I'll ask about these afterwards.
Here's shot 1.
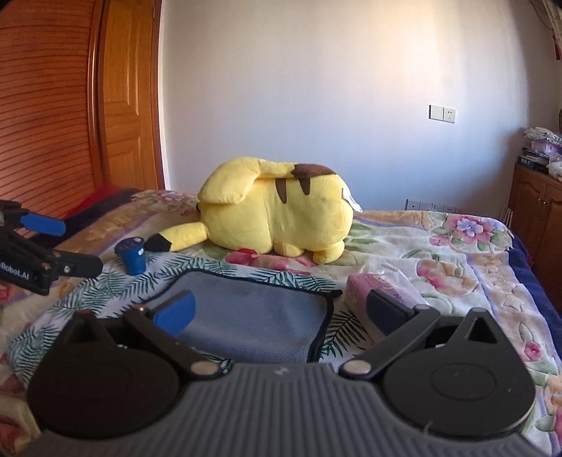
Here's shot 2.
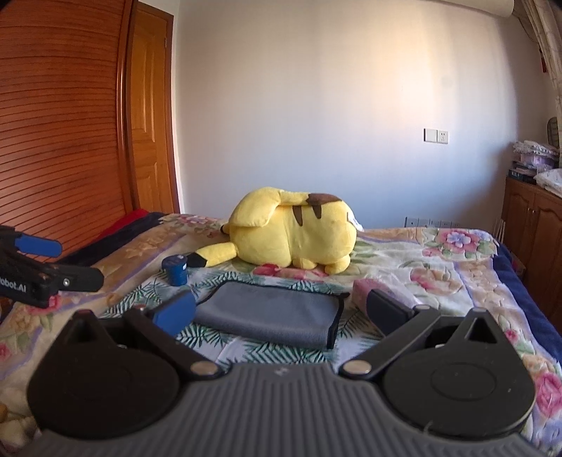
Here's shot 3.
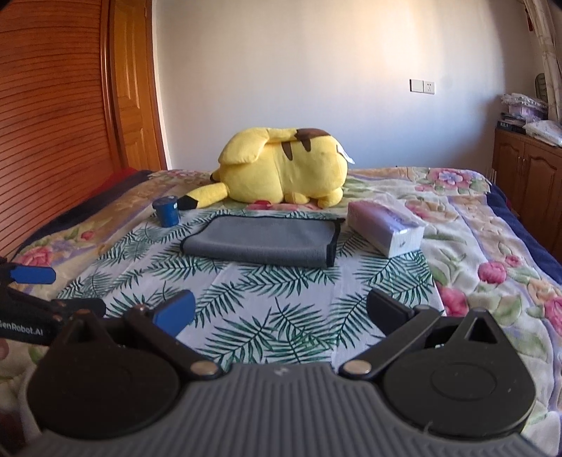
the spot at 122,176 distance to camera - 89.5 cm
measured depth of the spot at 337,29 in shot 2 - 128.7 cm
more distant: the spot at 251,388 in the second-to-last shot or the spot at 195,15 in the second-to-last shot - the spot at 195,15 in the second-to-last shot
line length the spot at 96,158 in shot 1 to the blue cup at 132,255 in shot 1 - 57.1 cm
